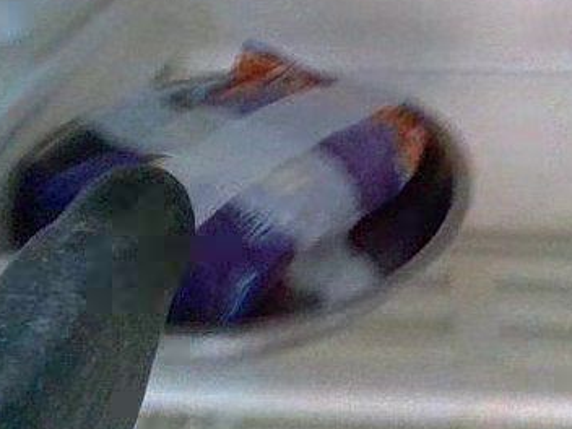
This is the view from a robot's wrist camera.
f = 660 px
Comparing the spot at pixel 548,49 with the taped round bowl located at 252,186, the object at greater depth is the spot at pixel 548,49.
The nearer to the camera, of the spot at pixel 433,23 and the spot at pixel 433,244, is the spot at pixel 433,244.
Ranking the spot at pixel 306,228 and the spot at pixel 431,130 by depth, the farther comes out as the spot at pixel 431,130.
Taking depth into account, the spot at pixel 548,49 and the taped round bowl located at 252,186 are twenty-three centimetres apart.
The distance from the camera to the spot at pixel 446,340 is thirty-nine centimetres.
As the crow flies, the spot at pixel 446,340 to the spot at pixel 306,228 is twenty-two centimetres.
